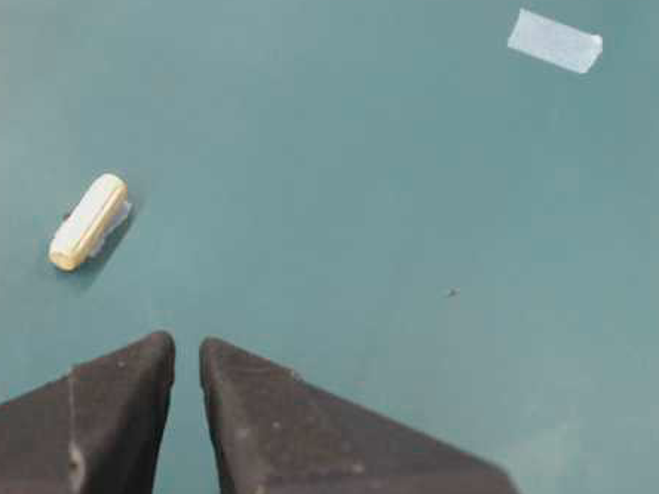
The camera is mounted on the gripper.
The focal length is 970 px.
Give me a length estimate for the rod.
=> Around 2.4 centimetres.
